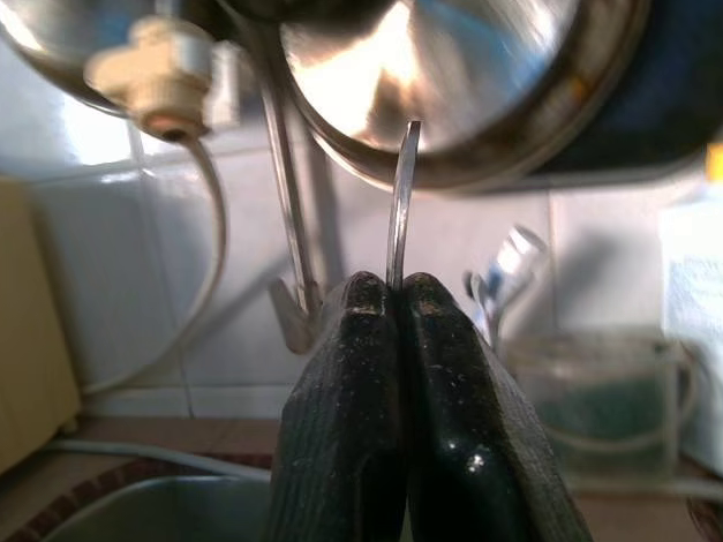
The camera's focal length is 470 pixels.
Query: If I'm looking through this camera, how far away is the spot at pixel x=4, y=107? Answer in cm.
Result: 47.7 centimeters
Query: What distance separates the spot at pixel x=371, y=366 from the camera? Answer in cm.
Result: 6.4 centimeters
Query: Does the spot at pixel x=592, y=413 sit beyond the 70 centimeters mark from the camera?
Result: no
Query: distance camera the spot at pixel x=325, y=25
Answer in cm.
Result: 33.5 centimeters
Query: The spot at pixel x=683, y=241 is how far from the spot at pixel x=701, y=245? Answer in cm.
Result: 1.6 centimeters
